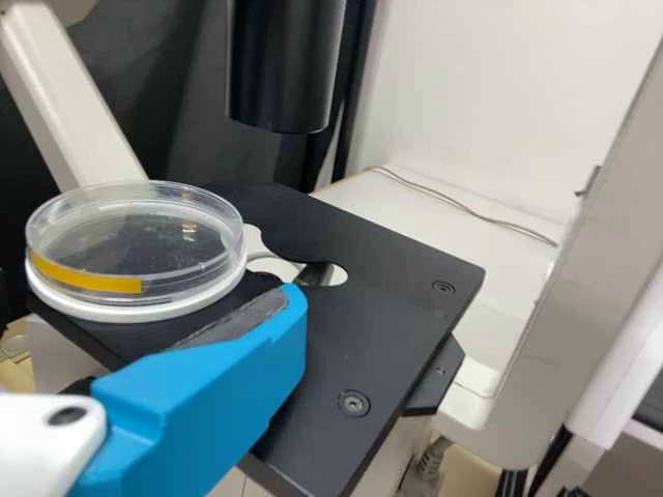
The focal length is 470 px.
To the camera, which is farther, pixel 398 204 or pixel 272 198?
pixel 398 204

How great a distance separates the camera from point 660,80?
4.59 inches

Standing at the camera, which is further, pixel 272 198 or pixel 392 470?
pixel 272 198

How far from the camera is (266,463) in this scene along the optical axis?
0.149 m

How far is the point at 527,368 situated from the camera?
0.161 m

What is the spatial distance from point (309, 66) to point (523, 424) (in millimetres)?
158

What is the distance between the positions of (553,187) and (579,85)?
0.552 feet

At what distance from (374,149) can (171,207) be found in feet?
2.561

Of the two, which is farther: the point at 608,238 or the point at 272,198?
the point at 272,198

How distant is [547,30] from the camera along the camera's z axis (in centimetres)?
73.0

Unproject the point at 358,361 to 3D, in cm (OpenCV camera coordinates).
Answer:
(1.2, 4.8, 19.5)

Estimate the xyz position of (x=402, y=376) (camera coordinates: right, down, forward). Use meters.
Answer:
(0.029, 0.052, 0.190)

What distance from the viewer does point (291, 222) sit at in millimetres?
298

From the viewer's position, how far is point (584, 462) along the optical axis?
0.233 meters

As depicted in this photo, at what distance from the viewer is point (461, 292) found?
0.827ft

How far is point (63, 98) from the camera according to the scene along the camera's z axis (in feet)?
0.902

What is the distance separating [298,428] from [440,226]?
2.159ft

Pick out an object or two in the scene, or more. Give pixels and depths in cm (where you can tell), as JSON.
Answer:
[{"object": "black stage", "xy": [358, 341], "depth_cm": 20.6}, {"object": "clear petri dish", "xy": [170, 242]}, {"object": "black tube", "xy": [285, 67], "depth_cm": 18.5}]
